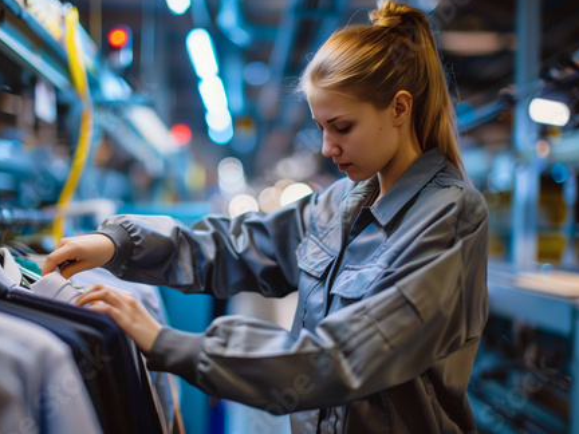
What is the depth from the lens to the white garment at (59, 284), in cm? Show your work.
Opposite edges: (44, 275), (74, 304)
True size parallel to the image plane ≈ 7.4 cm
Size in the image = √((74 - 44)² + (304 - 275)²) = 42 px
Focal length ≈ 430 px
Depth = focal length × true size / size in the image = 430 × 7.4 / 42 = 75.8 cm
